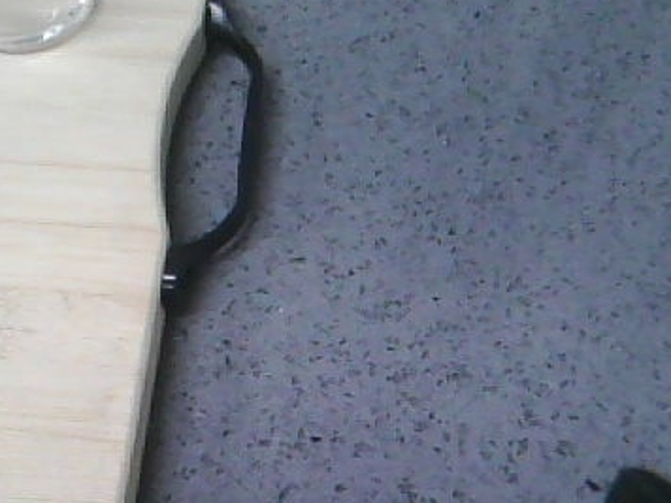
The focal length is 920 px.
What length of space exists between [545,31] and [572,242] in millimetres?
84

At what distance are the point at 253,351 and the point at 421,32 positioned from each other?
0.131 metres

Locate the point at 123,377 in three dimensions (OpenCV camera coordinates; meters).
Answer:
(-0.055, 0.033, 0.236)

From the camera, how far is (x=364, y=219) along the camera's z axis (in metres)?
0.284

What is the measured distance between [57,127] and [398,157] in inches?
4.15

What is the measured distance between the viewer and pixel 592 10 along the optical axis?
33.1cm

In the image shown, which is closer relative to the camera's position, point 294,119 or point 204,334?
point 204,334

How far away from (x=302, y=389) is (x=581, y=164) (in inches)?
4.61

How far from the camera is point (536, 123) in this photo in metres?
0.305

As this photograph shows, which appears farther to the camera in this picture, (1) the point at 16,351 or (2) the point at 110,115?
(2) the point at 110,115

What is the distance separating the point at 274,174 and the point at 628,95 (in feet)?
0.398

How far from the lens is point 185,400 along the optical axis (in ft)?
0.829

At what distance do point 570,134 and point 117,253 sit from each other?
0.492 ft

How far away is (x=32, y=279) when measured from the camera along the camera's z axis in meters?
0.249

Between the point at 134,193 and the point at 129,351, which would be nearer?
the point at 129,351

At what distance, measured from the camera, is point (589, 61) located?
12.58 inches

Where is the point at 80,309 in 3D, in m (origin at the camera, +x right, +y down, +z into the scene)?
(-0.069, 0.016, 0.245)

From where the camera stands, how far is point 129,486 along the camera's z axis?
0.226 meters

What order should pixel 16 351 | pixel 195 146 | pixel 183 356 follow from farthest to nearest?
pixel 195 146, pixel 183 356, pixel 16 351

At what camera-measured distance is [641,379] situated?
26.3 centimetres

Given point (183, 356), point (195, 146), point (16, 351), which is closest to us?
point (16, 351)

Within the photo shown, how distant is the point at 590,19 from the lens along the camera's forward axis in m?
0.329

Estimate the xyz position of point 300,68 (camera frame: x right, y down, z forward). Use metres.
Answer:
(-0.012, -0.061, 0.312)
